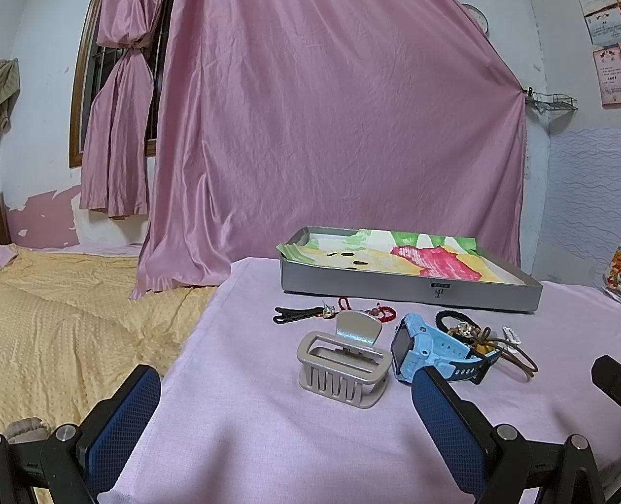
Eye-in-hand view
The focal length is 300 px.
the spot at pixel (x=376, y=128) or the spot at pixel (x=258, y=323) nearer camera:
spot at pixel (x=258, y=323)
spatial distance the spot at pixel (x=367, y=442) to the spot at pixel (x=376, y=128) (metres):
1.143
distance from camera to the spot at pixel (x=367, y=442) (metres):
0.148
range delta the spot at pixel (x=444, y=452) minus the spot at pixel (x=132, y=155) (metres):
-1.172
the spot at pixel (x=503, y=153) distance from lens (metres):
1.077
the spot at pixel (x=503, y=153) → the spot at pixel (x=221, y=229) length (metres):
1.203
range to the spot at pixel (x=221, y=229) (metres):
0.999
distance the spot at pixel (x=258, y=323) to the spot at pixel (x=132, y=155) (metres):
1.378
